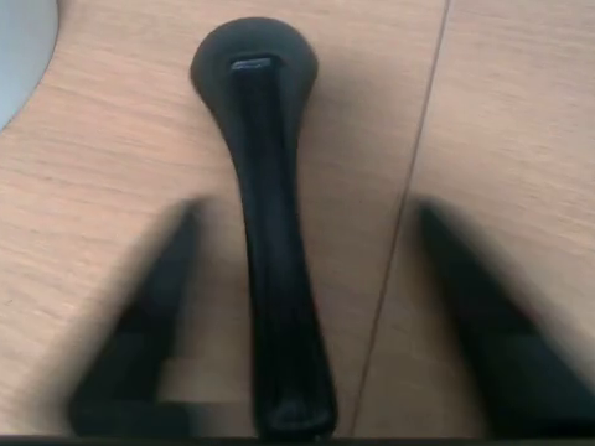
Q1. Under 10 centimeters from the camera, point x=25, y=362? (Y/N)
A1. N

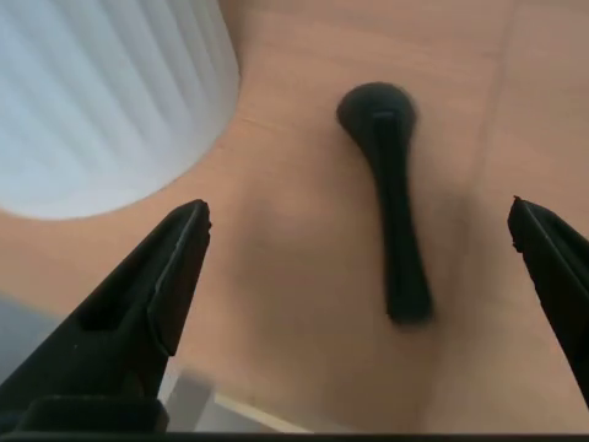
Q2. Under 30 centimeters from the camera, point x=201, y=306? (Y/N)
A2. Y

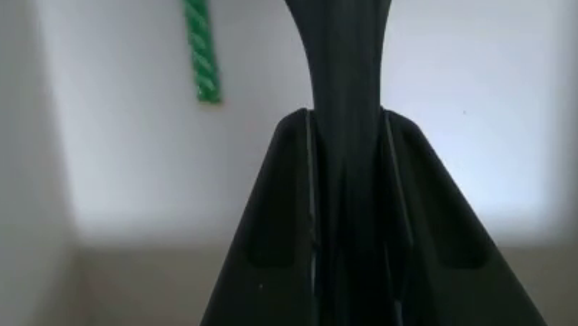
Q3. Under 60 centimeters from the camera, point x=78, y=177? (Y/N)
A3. Y

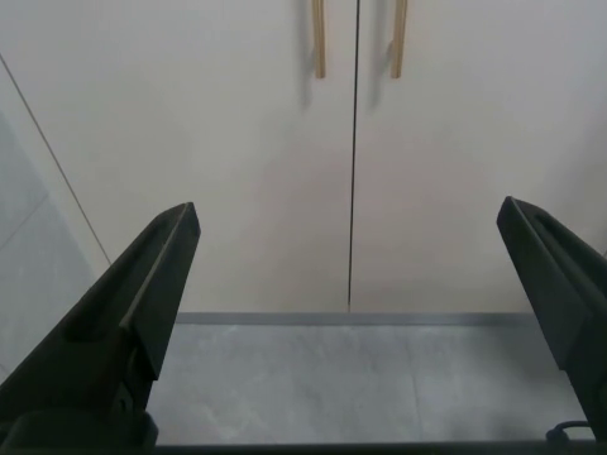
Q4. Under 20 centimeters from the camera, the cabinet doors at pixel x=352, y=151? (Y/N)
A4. N

